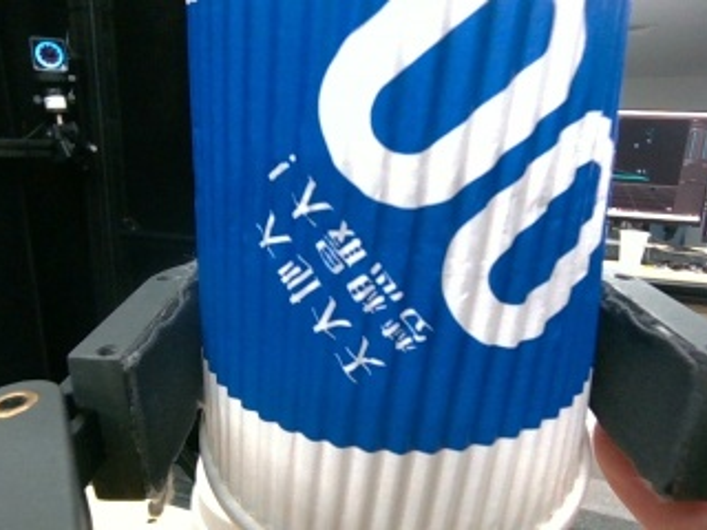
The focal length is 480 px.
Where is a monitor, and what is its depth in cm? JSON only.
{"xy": [666, 138], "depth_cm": 151.2}
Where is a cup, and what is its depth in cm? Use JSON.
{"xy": [403, 118], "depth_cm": 5.3}
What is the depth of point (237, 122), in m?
0.058
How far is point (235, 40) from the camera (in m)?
0.056
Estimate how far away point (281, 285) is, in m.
0.061
